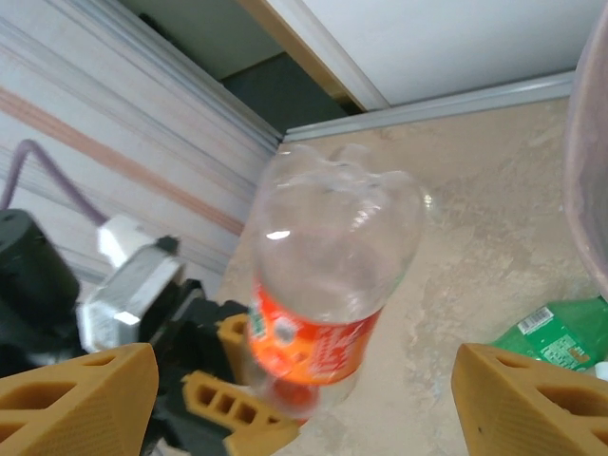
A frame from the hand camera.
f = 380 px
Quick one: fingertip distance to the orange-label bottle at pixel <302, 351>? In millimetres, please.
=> 54
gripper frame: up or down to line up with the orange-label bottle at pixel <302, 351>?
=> down
